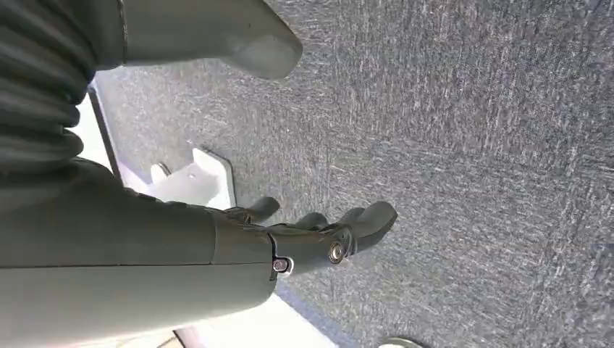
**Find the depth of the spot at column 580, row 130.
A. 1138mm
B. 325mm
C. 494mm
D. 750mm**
C

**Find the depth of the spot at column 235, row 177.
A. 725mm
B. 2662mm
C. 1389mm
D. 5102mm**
C

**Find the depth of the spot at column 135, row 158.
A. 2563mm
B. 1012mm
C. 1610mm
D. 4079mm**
A

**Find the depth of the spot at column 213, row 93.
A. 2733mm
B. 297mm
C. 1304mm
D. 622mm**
C

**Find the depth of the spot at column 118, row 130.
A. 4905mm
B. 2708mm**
B

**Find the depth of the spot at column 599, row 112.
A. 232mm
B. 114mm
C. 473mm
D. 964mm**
C

